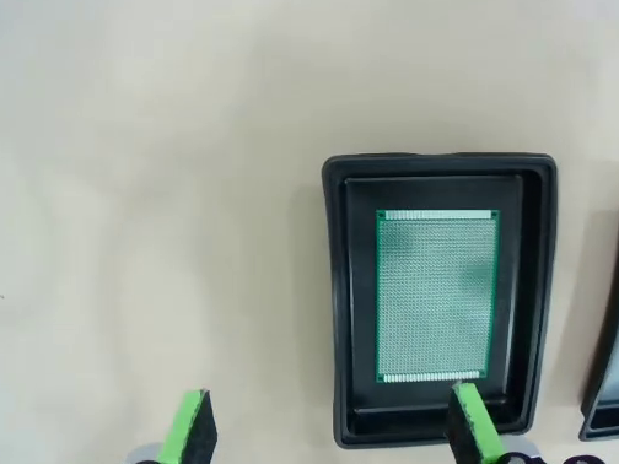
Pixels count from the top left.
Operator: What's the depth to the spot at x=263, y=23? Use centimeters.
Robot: 25.9
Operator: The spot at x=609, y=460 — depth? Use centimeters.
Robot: 29.9
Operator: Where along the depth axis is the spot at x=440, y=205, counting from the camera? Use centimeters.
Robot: 27.1
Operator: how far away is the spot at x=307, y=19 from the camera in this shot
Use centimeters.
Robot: 25.7
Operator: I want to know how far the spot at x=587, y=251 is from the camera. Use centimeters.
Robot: 26.9
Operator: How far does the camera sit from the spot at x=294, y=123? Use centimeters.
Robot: 26.9
